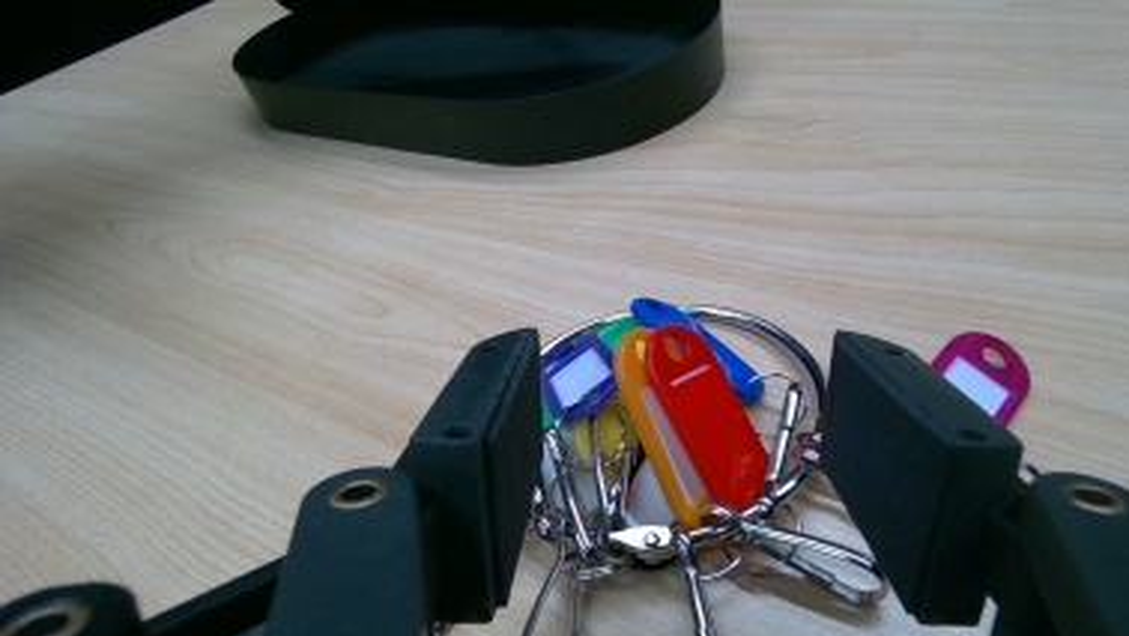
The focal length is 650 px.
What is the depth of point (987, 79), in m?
0.270
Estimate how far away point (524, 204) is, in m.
0.259
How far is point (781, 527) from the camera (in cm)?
14.5
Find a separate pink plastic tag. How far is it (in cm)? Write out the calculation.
Location: (984, 371)
Endpoints: (952, 341), (1023, 400)
Apparent size = √((1023 - 952)² + (400 - 341)²) = 92 px
Actual size ≈ 2.1 cm
Distance = focal length · actual size / apparent size = 650 · 2.1 / 92 = 14.8 cm
